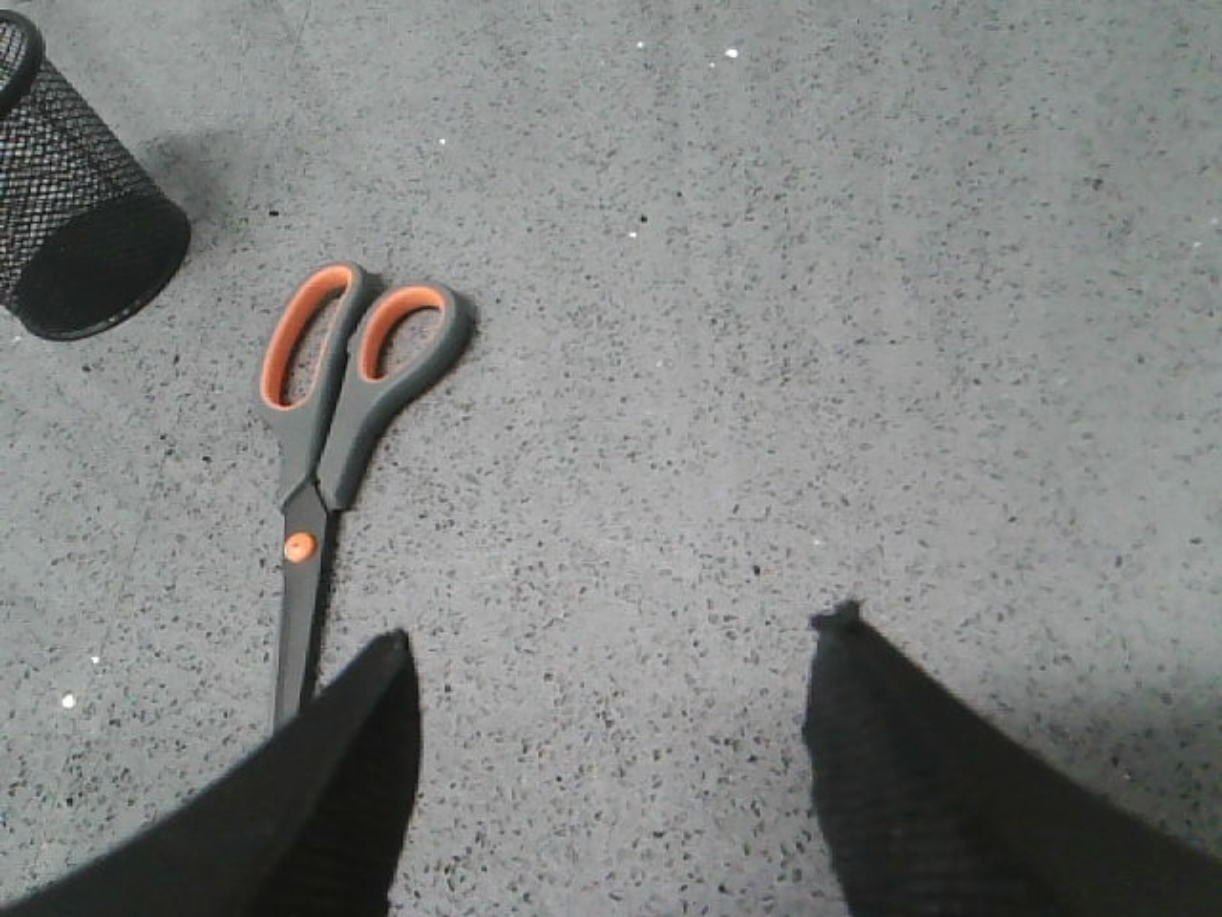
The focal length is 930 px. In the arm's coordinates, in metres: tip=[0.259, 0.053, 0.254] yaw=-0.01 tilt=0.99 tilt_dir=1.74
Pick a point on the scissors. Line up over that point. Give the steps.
Scissors: at (329, 430)
Spot straight below the gripper: (783, 883)
Error right in the picture ≈ -0.137 m
Error up in the picture ≈ 0.153 m
Picture right, in the arm's axes = (cos(yaw), sin(yaw)) = (cos(-0.01), sin(-0.01)) = (1.000, -0.010)
Picture up, in the arm's axes = (-sin(yaw), cos(yaw)) = (0.010, 1.000)
Move = error right · picture right + error up · picture up = -0.137 · (1.000, -0.010) + 0.153 · (0.010, 1.000) = (-0.135, 0.154) m
Target = tip + move = (0.259, 0.053) + (-0.135, 0.154) = (0.124, 0.207) m
Length of the move = √((-0.135)² + 0.154²) = 0.205 m
Already lined up (within 0.02 m)? 0.205 ≥ 0.02, so no
